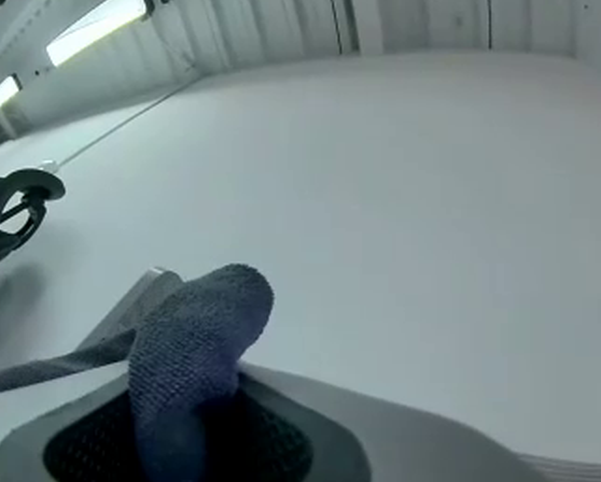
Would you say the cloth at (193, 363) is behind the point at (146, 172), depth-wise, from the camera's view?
no
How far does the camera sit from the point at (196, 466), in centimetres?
7.7 cm
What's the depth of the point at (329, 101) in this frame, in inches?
30.0 in
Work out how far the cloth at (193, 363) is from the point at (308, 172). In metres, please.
0.442 m
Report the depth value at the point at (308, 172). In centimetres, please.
48.8 cm
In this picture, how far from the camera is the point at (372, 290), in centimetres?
30.2 cm
